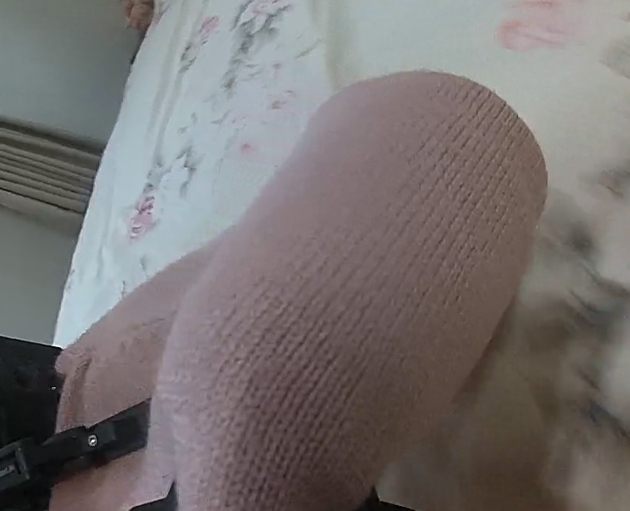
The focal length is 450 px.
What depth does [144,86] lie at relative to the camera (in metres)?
0.96

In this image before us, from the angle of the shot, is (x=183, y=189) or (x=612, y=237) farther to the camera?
(x=183, y=189)

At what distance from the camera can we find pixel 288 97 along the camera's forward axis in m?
0.49

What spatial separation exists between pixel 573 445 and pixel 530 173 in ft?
0.40

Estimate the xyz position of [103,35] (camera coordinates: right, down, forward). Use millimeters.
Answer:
(-807, -944, 1525)

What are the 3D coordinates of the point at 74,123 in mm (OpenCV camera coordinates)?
(-838, -519, 1407)

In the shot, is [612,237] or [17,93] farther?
[17,93]

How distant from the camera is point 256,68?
0.58 meters

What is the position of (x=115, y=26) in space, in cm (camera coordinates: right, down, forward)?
(-77.5, -99.8, 156.0)

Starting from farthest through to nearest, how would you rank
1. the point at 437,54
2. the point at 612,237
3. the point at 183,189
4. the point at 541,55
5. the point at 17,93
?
the point at 17,93 → the point at 183,189 → the point at 437,54 → the point at 541,55 → the point at 612,237

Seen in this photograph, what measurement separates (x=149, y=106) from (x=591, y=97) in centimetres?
85.9

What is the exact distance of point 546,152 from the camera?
229 mm

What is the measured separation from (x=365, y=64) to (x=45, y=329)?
1.36m

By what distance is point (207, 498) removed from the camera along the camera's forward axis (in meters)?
0.08

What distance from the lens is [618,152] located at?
0.19 m

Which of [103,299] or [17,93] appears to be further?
[17,93]

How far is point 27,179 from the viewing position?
4.153ft

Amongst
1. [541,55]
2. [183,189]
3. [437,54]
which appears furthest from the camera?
[183,189]

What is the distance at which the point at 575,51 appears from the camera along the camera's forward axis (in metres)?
0.23

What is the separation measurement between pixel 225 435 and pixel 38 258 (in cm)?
153.1

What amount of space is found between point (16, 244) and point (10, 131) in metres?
0.40

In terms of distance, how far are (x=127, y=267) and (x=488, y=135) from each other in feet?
2.14

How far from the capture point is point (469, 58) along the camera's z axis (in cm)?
30.3
